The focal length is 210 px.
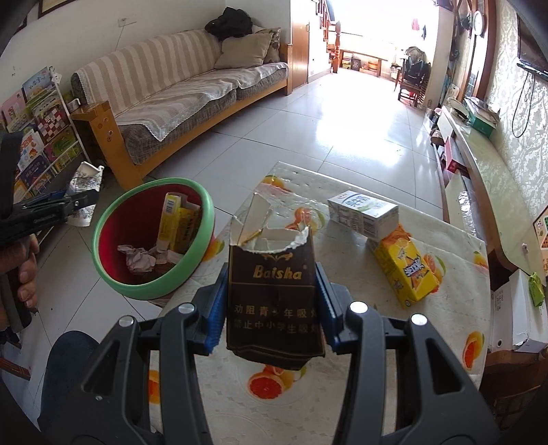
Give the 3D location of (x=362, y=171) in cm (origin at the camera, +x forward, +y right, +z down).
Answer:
(115.3, 53.1, -25.6)

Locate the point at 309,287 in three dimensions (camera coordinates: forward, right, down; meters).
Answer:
(0.096, 0.018, 0.035)

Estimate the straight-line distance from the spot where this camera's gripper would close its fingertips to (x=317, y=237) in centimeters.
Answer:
21.3

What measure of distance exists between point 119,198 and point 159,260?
15.5 centimetres

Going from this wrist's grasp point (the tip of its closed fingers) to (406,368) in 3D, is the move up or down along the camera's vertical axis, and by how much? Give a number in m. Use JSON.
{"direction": "down", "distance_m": 0.017}

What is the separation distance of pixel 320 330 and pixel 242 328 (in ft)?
0.124

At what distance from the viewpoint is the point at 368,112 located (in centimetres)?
179.5

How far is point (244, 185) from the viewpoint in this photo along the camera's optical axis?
1.069 meters

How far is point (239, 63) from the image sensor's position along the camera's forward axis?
4.928 ft

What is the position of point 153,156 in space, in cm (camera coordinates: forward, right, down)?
(95.9, -62.6, -30.4)

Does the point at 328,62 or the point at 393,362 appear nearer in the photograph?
the point at 393,362

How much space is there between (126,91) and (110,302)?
4.313 ft

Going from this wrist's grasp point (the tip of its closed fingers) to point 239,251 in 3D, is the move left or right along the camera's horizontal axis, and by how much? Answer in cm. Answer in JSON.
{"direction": "left", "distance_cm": 1.8}

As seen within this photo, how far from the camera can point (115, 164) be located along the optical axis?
77.0cm

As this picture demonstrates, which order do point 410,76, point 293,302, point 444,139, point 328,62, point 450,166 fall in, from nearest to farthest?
1. point 293,302
2. point 450,166
3. point 444,139
4. point 410,76
5. point 328,62

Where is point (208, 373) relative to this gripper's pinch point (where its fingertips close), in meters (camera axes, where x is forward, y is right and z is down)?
(0.067, -0.081, 0.160)

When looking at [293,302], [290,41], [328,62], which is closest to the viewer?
[293,302]

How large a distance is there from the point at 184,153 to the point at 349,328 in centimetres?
144.7

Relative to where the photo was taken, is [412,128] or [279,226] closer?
[279,226]

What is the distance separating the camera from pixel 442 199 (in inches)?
38.82

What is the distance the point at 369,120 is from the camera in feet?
5.417

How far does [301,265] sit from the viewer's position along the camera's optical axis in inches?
4.00

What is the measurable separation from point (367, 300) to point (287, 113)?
5.671 feet

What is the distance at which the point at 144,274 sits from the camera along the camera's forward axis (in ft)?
1.250

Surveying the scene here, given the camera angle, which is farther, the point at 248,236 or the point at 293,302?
the point at 248,236

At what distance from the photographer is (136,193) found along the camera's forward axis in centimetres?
37.5

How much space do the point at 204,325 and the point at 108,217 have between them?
0.397 metres
